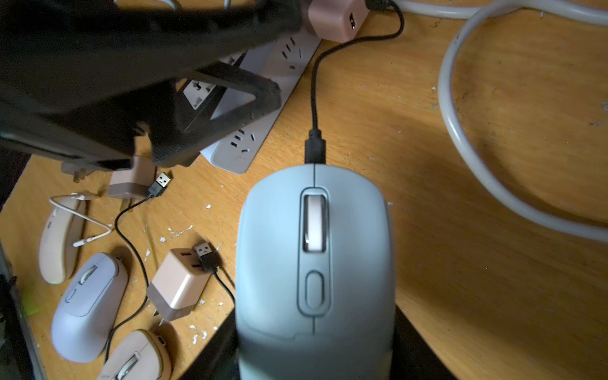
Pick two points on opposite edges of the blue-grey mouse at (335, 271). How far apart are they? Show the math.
Physical span ≈ 5.4 cm
Opposite edges: (236, 271), (394, 271)
Span in pixels = 394 - 236 = 158 px
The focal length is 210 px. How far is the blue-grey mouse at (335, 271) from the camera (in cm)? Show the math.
Distance from the camera = focal length * physical span / span in pixels = 210 * 5.4 / 158 = 7.2 cm
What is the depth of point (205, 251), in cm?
20.5
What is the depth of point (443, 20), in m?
0.170
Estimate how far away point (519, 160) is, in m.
0.135
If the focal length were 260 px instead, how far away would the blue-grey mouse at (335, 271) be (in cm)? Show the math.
Distance from the camera = focal length * physical span / span in pixels = 260 * 5.4 / 158 = 8.9 cm
